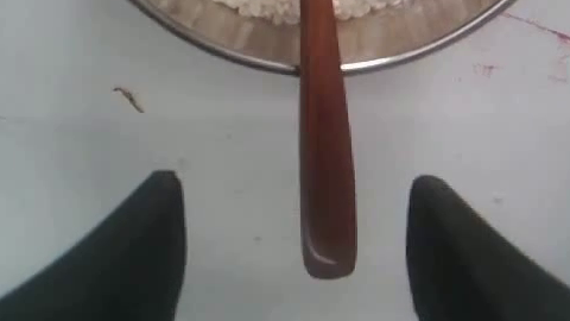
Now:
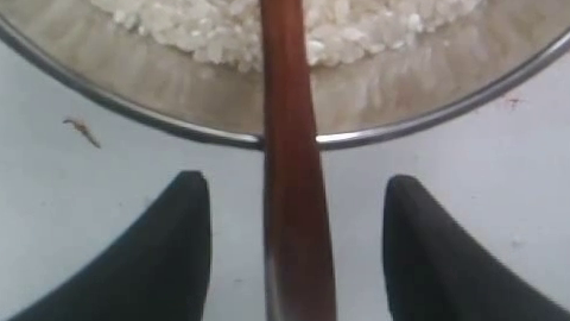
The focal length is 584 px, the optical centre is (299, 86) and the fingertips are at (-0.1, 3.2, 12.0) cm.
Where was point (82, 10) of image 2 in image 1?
out of view
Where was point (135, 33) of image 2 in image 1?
out of view
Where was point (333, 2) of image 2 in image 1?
out of view
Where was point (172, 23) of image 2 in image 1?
out of view
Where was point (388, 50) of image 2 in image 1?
[389, 7]
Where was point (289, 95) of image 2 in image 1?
[320, 26]
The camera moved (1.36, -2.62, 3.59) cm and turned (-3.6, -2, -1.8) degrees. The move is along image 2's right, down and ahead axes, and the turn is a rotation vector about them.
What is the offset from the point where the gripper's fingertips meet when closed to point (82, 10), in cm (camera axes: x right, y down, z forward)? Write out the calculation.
In image 1: out of view, so can't triangulate
Depth by eye ≈ 12.2 cm
Right of the camera = (x - centre x) * depth / focal length = (82 - 299) * 12.2 / 584 = -4.5 cm
Down from the camera = (y - centre y) * depth / focal length = (10 - 86) * 12.2 / 584 = -1.6 cm
Offset = (right, down, depth) - fingertips = (-4.5, -1.6, 12.2) - (-0.1, 3.2, 12.0) = (-4.4, -4.8, 0.2) cm
Between the fingers? no
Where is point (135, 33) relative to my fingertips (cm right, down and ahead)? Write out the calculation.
In image 1: out of view, so can't triangulate
Depth by eye ≈ 12.9 cm
Right of the camera = (x - centre x) * depth / focal length = (135 - 299) * 12.9 / 584 = -3.6 cm
Down from the camera = (y - centre y) * depth / focal length = (33 - 86) * 12.9 / 584 = -1.2 cm
Offset = (right, down, depth) - fingertips = (-3.6, -1.2, 12.9) - (-0.1, 3.2, 12.0) = (-3.5, -4.4, 0.9) cm
Between the fingers? no
